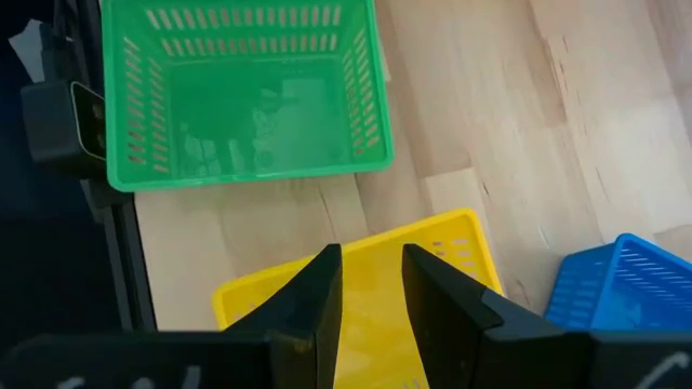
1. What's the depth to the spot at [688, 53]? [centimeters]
~30.9 cm.
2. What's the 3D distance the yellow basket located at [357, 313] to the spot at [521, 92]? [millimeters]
~215 mm.
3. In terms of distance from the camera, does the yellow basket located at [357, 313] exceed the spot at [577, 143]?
No.
